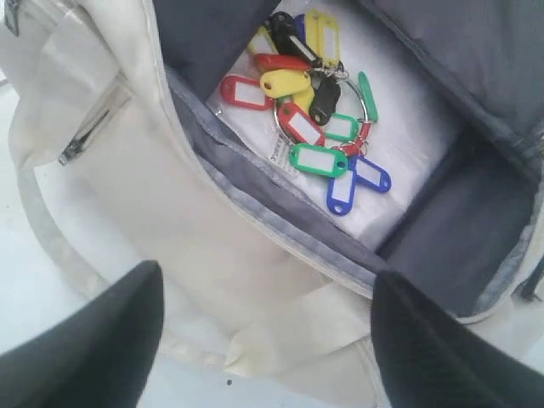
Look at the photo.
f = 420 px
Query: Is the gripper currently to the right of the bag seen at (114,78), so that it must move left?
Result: Yes.
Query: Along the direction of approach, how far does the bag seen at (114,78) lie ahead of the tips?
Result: Around 12.4 cm to go.
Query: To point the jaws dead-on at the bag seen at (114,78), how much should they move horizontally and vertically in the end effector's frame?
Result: Go 7.9 cm to the left and 4.8 cm up.
